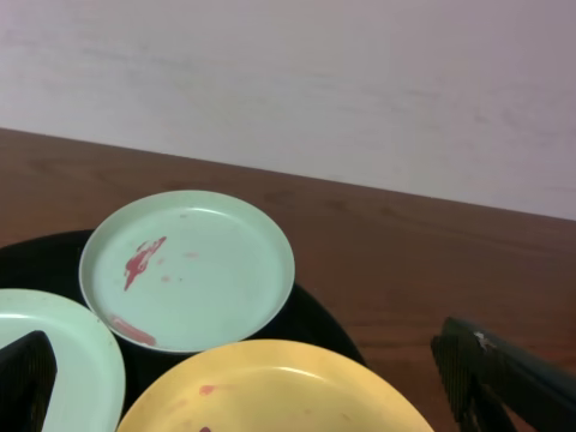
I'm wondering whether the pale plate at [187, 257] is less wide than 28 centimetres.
Yes.
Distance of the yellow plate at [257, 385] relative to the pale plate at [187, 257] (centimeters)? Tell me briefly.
They're about 14.3 centimetres apart.
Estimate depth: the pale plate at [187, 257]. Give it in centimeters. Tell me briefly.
Roughly 37.0 centimetres from the viewpoint.
